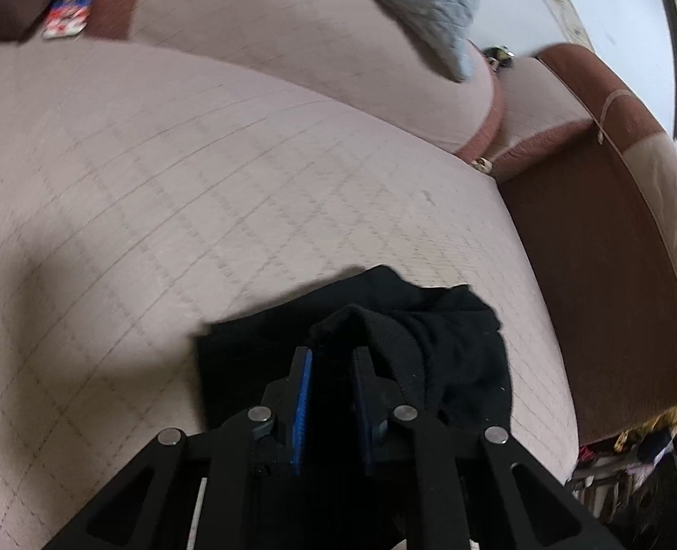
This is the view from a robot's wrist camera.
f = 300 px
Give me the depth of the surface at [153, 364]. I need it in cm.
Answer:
13.1 centimeters
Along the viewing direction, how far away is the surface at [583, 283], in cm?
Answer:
49.7 centimeters
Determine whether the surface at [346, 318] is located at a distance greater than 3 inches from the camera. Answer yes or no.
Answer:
yes
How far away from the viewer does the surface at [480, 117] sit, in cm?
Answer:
48.8 centimeters
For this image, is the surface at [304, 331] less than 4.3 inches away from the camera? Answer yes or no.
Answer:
no
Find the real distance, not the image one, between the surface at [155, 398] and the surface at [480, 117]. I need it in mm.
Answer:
650 millimeters
